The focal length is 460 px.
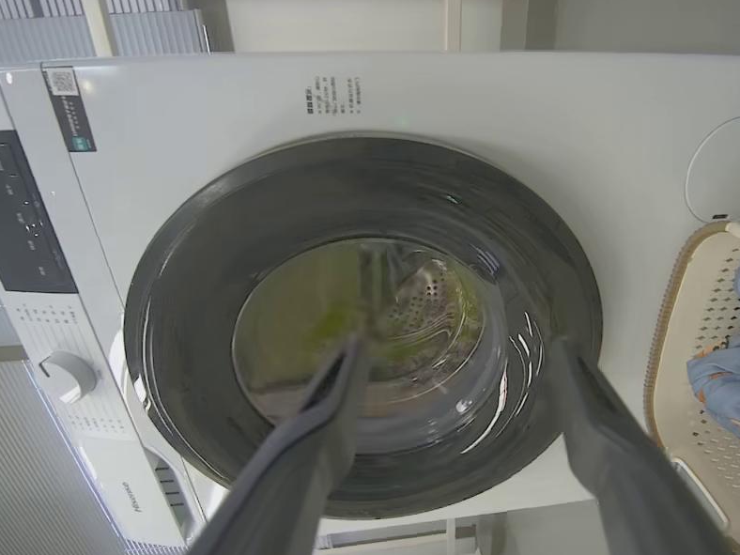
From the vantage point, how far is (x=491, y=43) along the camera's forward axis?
1128 mm

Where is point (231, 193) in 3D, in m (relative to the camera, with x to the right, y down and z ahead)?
(-0.104, -0.064, 0.379)

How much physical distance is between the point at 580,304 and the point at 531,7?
83.3cm

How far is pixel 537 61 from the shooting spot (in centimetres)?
36.7

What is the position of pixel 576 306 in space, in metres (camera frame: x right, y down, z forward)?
(0.196, 0.028, 0.424)

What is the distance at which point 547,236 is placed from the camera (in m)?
0.39

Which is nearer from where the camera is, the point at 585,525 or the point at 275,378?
the point at 275,378

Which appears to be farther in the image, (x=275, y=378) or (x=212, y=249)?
(x=275, y=378)

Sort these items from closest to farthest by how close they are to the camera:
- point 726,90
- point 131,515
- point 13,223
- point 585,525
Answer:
point 726,90 → point 13,223 → point 131,515 → point 585,525

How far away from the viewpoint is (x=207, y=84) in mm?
383

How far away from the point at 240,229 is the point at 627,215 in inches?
13.97

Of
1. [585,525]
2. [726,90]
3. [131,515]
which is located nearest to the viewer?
[726,90]

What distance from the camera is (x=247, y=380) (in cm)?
51.7

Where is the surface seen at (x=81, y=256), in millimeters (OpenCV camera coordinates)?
(-259, -19, 466)

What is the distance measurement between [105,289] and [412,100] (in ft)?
1.10

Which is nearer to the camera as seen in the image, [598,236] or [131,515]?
[598,236]

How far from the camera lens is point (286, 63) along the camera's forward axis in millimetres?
375

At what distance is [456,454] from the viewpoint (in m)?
0.54

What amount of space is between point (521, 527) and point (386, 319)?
1270 mm

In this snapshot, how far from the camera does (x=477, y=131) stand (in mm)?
392

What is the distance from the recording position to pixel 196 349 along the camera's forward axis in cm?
47.0

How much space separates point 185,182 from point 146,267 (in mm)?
76

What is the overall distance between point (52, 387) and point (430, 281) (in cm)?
41.0
